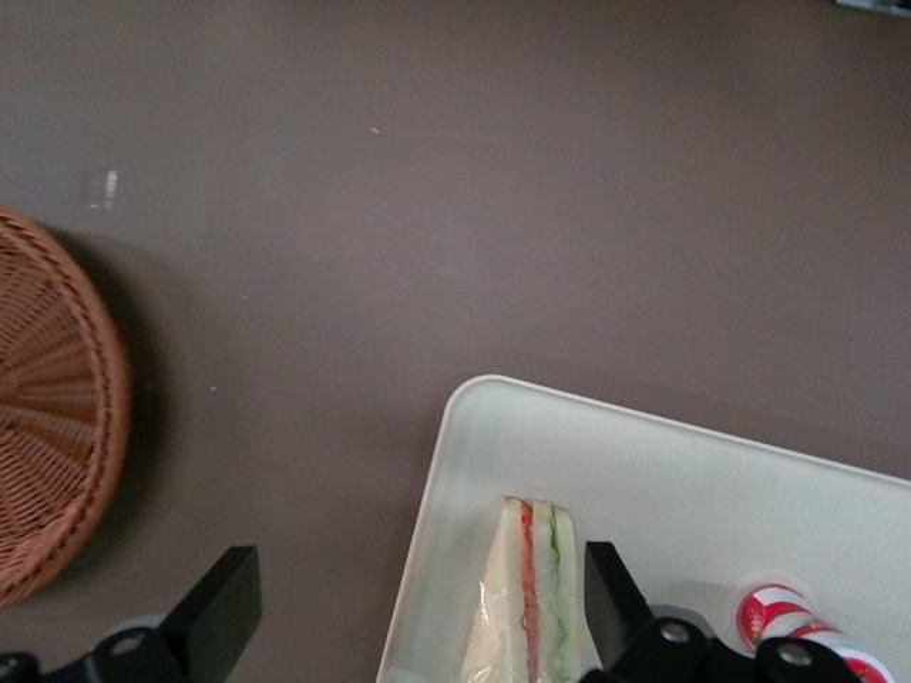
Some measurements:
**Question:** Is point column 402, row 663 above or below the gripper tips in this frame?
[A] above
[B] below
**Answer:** [B]

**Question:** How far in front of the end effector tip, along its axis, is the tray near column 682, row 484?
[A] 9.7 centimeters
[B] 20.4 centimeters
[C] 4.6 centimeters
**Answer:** [B]

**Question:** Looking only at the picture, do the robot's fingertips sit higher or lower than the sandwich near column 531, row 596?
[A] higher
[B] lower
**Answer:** [A]

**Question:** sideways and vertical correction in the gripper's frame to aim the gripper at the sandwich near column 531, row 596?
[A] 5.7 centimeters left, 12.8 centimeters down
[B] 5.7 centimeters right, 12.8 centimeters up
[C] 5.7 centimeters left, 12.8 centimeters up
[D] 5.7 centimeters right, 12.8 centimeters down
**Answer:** [D]

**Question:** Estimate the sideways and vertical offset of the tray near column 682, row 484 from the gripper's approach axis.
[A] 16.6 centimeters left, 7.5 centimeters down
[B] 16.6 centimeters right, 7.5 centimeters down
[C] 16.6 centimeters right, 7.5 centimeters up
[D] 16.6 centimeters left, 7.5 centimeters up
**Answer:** [B]

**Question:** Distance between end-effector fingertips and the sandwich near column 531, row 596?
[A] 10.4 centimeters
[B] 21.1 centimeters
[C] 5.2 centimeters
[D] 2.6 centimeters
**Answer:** [B]

